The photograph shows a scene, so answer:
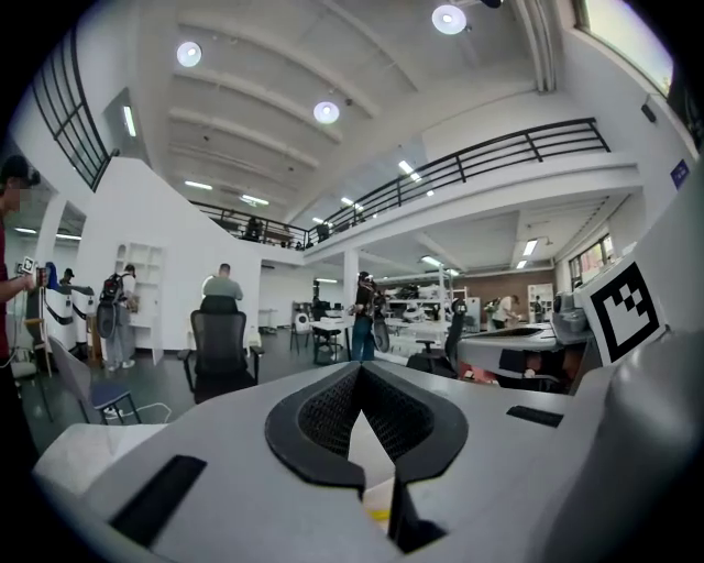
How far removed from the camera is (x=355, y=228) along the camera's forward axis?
11.631ft

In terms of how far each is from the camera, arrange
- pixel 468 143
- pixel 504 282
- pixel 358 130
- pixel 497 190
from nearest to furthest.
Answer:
1. pixel 497 190
2. pixel 468 143
3. pixel 358 130
4. pixel 504 282

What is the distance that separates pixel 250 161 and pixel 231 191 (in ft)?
6.424

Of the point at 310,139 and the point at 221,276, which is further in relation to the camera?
the point at 310,139

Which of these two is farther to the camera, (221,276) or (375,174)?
(375,174)

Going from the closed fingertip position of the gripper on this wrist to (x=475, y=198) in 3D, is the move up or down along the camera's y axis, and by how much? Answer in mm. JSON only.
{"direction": "up", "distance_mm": 1220}

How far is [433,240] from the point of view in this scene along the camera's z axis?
3.653 m

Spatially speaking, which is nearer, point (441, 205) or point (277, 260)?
point (441, 205)

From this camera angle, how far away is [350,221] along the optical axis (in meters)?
4.685

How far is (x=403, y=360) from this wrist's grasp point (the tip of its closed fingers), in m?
3.415

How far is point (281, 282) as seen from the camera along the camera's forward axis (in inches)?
226.06

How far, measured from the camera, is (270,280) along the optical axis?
5469 mm

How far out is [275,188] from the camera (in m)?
6.311

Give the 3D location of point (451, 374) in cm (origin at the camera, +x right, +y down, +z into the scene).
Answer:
(89.8, 90.0, 133.4)

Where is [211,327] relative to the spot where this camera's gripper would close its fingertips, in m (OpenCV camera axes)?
(-1.262, 0.355, 1.031)

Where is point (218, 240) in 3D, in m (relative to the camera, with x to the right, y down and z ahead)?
(-2.711, -0.780, 2.659)

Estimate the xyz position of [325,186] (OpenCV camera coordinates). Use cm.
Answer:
(-108.3, -318.5, 515.6)

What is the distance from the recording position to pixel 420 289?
2.715 metres

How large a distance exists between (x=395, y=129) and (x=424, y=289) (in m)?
3.966

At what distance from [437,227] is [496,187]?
1085mm

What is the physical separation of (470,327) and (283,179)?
31.497 feet

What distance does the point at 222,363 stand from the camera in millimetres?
1131

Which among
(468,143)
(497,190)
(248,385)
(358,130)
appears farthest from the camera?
(358,130)

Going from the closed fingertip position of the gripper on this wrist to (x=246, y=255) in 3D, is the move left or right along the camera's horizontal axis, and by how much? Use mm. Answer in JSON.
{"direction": "left", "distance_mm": 2311}

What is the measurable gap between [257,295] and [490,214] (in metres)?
4.348

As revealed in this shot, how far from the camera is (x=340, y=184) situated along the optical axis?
495.3cm

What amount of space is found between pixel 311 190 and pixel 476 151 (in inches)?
212.00
